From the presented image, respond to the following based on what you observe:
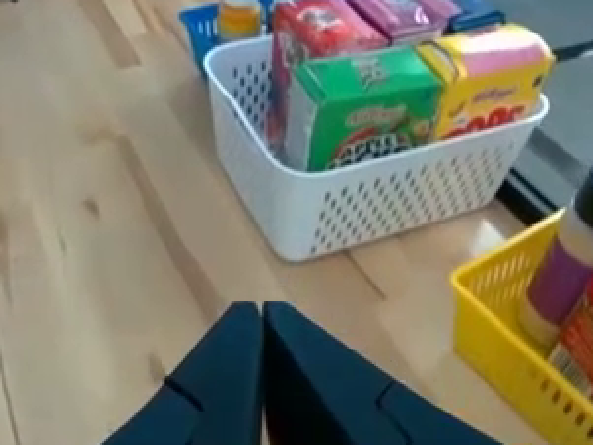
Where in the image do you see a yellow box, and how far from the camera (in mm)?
(497, 73), 379 mm

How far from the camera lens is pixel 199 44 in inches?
20.52

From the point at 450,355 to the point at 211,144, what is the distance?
0.239 metres

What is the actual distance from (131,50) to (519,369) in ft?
1.430

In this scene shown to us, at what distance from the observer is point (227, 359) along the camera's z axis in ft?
0.268

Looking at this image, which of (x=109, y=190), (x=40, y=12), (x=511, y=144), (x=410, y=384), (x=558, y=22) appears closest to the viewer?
(x=410, y=384)

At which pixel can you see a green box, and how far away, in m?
(361, 109), 0.355 m

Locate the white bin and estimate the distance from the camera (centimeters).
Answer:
(377, 215), 41.7 centimeters

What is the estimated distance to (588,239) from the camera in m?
0.333

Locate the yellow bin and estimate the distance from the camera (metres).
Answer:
[554,377], 0.323 metres

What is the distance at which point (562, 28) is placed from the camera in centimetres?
243.6

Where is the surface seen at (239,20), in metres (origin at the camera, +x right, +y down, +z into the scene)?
(-0.046, -0.158, 0.503)

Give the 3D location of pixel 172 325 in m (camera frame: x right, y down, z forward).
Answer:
(-0.075, 0.062, 0.381)

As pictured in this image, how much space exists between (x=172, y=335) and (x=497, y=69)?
0.240 meters

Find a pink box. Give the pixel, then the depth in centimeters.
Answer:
(326, 36), 38.4 centimeters

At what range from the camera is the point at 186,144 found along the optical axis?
502 millimetres

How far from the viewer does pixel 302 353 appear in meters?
0.086

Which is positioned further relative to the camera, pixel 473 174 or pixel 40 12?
pixel 40 12

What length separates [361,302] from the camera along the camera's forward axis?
40.9cm

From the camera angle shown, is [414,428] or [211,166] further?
[211,166]

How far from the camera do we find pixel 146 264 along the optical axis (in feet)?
1.348

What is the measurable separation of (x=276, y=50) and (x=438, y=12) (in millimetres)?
104
